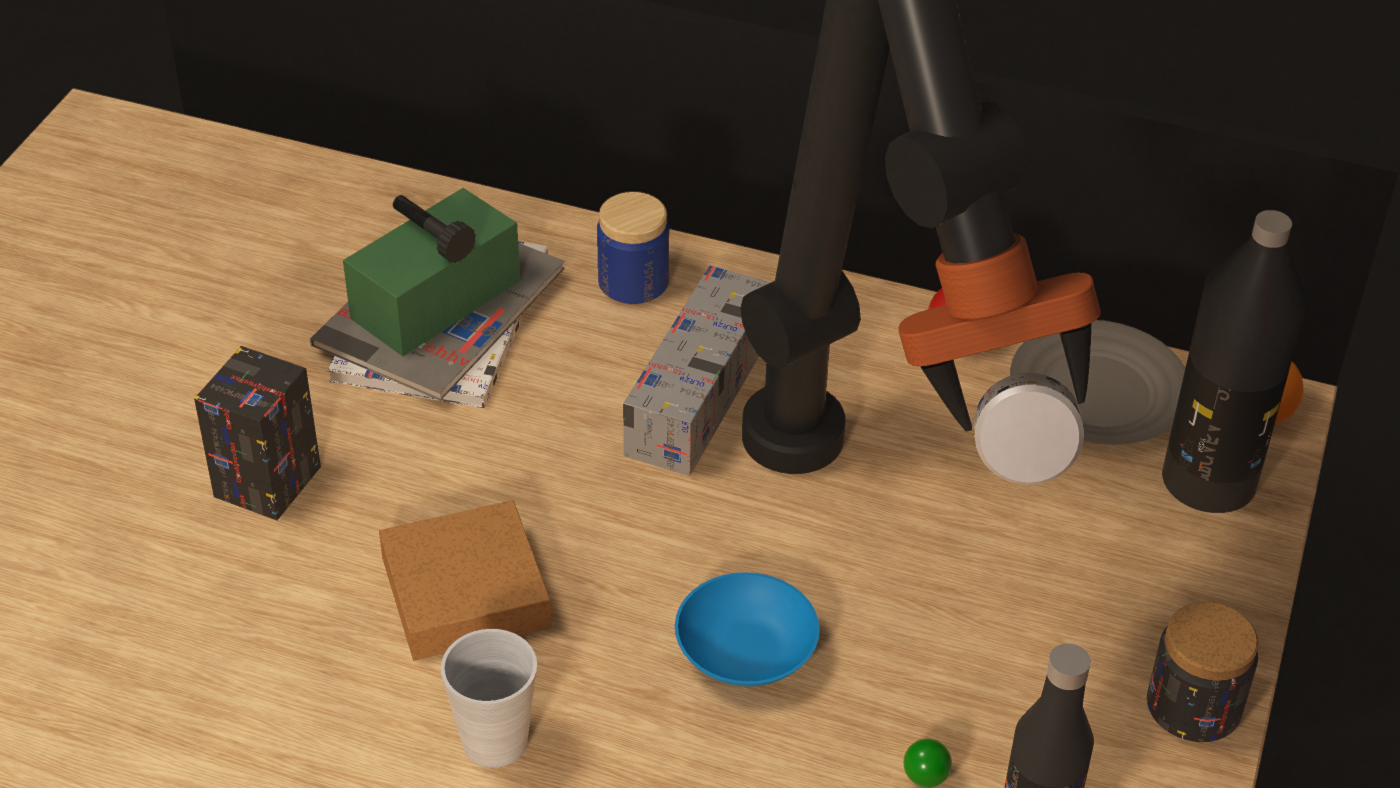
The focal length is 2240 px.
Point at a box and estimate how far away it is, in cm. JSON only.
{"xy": [258, 432], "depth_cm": 195.6}
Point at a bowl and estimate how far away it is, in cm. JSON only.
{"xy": [747, 628], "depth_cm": 194.5}
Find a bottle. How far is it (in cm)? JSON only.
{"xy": [1236, 371], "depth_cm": 193.6}
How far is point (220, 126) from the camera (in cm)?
245.3
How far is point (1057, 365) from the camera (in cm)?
219.1
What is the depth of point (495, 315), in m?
2.200
